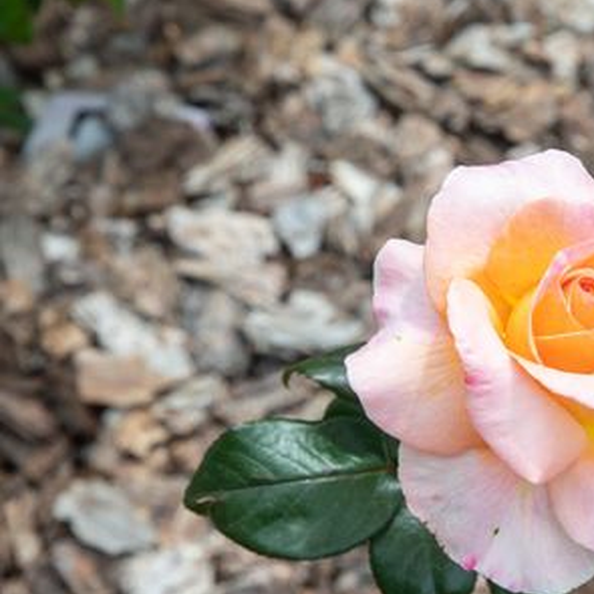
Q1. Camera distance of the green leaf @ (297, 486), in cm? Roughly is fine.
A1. Looks like 47 cm.

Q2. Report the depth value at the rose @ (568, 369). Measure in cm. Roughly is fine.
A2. Roughly 41 cm from the viewpoint.

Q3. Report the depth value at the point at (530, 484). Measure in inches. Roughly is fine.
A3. It's 16 in away.

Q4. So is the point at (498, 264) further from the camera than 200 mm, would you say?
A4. Yes.

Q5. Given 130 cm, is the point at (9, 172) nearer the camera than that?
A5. Yes.

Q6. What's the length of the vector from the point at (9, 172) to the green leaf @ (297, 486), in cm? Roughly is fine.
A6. Estimated: 41 cm.

